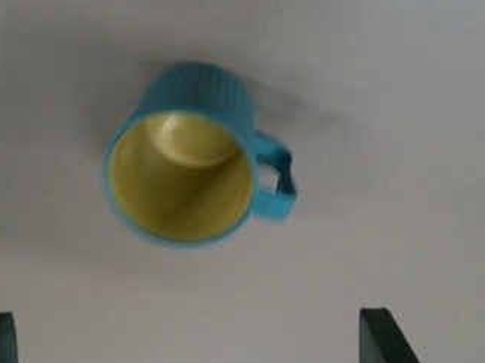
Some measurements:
required lateral move for the cup at (181, 169): left
